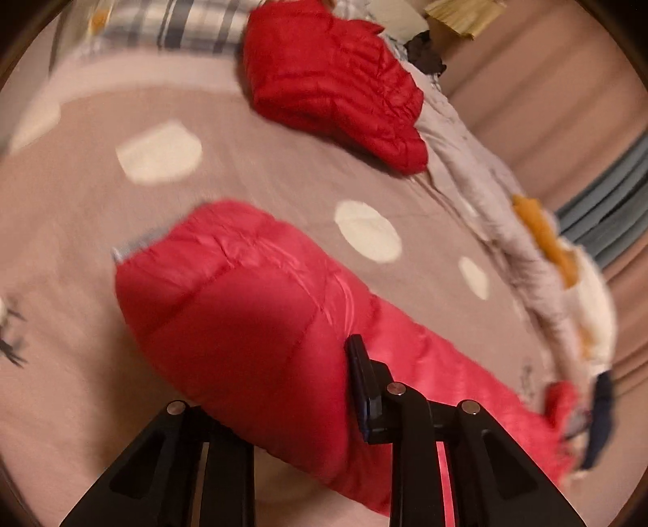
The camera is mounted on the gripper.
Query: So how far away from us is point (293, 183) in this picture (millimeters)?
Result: 190
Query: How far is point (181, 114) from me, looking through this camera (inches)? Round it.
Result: 6
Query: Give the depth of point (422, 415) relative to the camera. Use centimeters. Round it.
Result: 7
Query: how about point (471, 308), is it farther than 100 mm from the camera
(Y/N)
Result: Y.
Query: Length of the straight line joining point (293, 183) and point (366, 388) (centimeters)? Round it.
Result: 16
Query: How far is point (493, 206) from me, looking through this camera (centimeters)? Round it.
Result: 44
